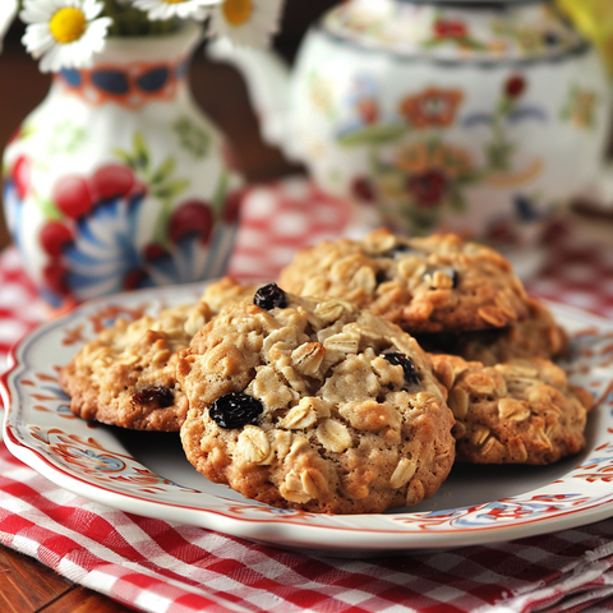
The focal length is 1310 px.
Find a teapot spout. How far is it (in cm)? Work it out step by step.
Location: (262, 86)
Edge pixels: (225, 38), (295, 160)
Size in pixels = √((295 − 225)² + (160 − 38)²) = 141 px
Actual size ≈ 6.4 cm
Depth = focal length × actual size ÷ size in pixels = 1310 × 6.4 ÷ 141 = 59.5 cm
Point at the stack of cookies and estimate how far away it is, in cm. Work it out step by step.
Location: (344, 376)
Edge pixels: (64, 387), (589, 395)
Size in pixels = √((589 − 64)² + (395 − 387)²) = 525 px
Actual size ≈ 15.6 cm
Depth = focal length × actual size ÷ size in pixels = 1310 × 15.6 ÷ 525 = 38.9 cm
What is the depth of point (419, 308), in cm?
40.8
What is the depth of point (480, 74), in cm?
53.0
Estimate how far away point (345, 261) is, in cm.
42.6
